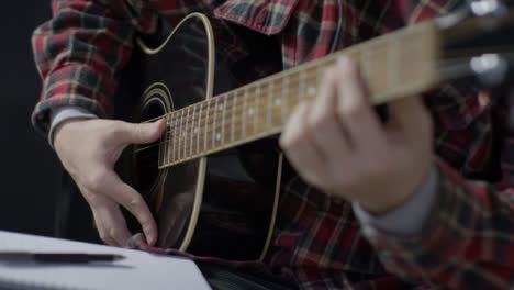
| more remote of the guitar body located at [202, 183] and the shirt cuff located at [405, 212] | guitar body |
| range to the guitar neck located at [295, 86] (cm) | 84.2 |
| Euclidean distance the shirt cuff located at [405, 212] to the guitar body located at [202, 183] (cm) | 39.9 |
